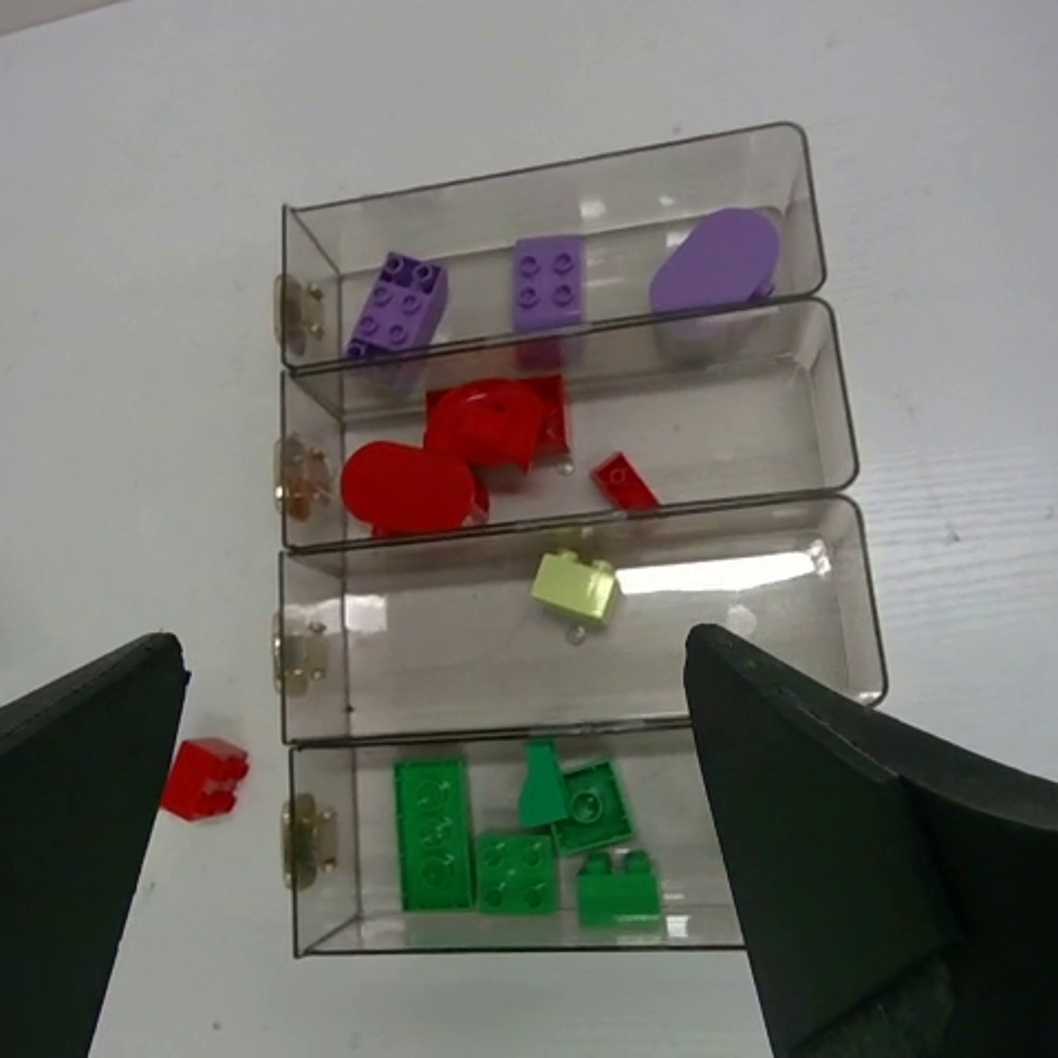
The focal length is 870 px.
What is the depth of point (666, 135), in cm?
42.6
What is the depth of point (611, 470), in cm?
38.2
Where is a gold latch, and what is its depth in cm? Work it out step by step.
Pixel: (309, 825)
Edge pixels: (309, 794), (309, 887)
Size in the image = 887 - 794 = 93 px
Real size ≈ 3.6 cm
Distance from the camera = focal length × real size / size in the image = 870 × 3.6 / 93 = 33.7 cm
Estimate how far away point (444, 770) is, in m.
0.380
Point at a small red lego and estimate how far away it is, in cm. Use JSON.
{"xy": [210, 765], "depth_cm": 38.5}
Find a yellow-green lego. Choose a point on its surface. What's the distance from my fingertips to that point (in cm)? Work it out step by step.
Where the fingertips would meet: pixel (432, 648), depth ≈ 14.9 cm
Yellow-green lego: pixel (578, 589), depth ≈ 35.7 cm
Ahead = object depth - fingertip depth = 35.7 - 14.9 = 20.8 cm
Right of the fingertips ≈ 5.3 cm
Down from the fingertips ≈ 0.3 cm
Total distance = √(ahead² + right² + down²) = √(20.8² + 5.3² + 0.3²) = 21.5 cm
